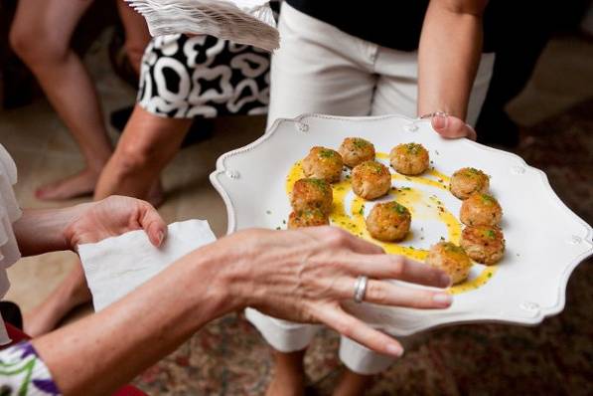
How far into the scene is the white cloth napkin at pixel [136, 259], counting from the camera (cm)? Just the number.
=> 80.9
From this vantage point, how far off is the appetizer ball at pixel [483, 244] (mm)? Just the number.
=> 836
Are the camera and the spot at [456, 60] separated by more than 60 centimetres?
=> yes
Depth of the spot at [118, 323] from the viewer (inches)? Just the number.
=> 27.8
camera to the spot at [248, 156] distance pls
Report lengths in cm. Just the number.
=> 86.3
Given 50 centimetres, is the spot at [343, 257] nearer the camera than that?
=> no
